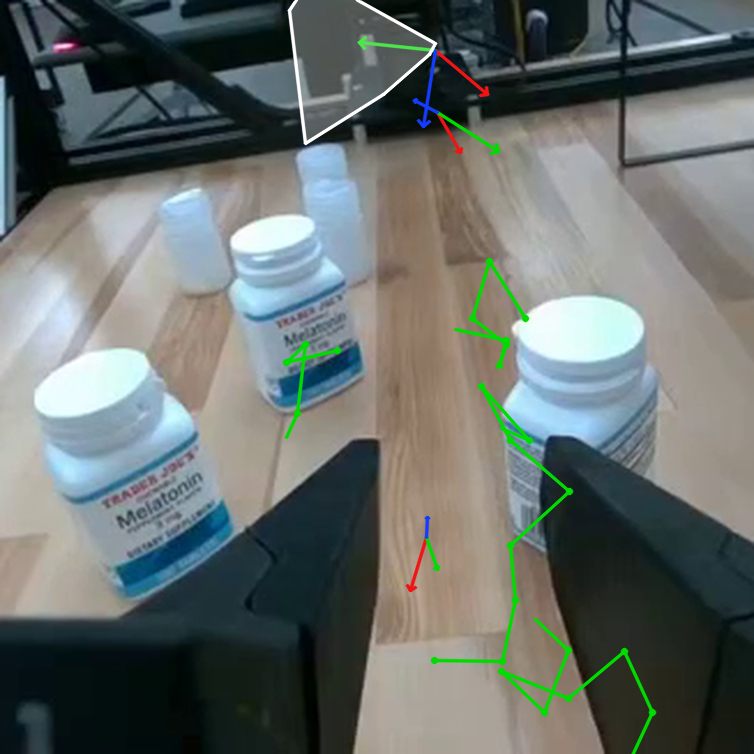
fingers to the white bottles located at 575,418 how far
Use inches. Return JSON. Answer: {"result_in": 4.9}
